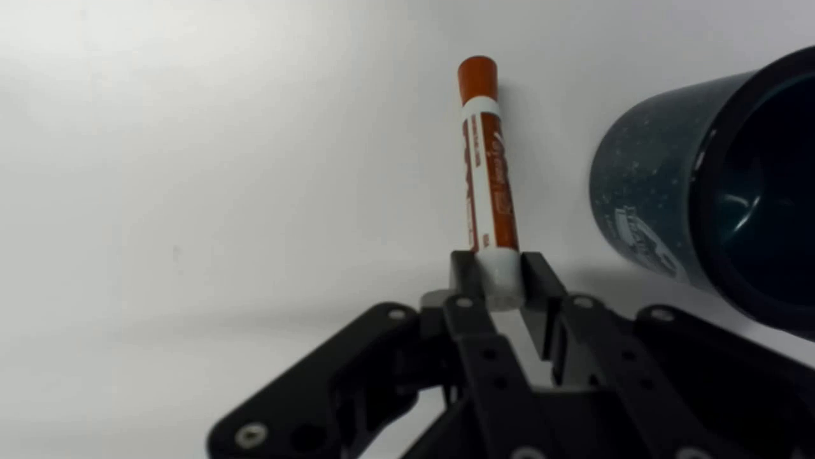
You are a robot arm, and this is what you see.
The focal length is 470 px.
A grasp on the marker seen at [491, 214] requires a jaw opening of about 1.6 centimetres.
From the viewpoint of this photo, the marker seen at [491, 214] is 17.5 centimetres away.
